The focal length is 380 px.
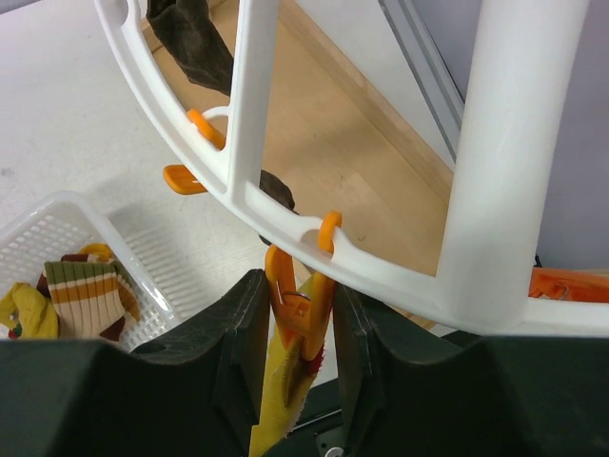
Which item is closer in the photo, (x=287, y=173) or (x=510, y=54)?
(x=510, y=54)

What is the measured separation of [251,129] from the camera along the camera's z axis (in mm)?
119

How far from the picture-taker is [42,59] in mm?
583

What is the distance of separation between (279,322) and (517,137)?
6.9 centimetres

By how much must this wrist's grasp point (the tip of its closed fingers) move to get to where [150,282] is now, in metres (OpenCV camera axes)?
(-0.167, 0.043, 0.267)

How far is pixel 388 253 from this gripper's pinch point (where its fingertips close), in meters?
0.381

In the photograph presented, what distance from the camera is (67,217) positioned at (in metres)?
0.460

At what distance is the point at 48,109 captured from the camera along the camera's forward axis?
56.8cm

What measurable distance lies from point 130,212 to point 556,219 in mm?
582

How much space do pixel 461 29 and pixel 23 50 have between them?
26.43 inches

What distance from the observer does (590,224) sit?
1.433 ft

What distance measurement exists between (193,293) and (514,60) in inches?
19.45

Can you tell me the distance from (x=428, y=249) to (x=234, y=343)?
0.471 metres

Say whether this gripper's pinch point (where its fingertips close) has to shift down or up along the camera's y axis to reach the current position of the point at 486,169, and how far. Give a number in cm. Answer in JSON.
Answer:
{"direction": "up", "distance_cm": 3.2}

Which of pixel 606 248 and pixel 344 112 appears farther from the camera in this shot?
pixel 344 112

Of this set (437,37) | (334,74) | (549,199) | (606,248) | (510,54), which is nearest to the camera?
(510,54)

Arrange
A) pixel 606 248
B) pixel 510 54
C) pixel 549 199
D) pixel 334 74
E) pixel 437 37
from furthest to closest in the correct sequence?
pixel 437 37, pixel 334 74, pixel 549 199, pixel 606 248, pixel 510 54

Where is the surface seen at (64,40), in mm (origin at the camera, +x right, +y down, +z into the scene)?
(-378, -296, 587)

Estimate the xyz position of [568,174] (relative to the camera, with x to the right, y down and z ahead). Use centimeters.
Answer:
(31.5, -6.2, 43.9)

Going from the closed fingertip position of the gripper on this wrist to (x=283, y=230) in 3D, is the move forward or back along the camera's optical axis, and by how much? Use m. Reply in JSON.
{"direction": "back", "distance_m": 0.037}

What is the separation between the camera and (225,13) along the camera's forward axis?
1.889 feet

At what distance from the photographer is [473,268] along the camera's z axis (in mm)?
90

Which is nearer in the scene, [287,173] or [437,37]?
[287,173]

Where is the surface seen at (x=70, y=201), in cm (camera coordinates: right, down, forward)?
(-26.9, -3.0, 43.1)

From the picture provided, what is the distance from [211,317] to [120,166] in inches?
21.01

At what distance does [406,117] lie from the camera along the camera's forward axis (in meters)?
0.549

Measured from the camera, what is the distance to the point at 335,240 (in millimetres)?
107
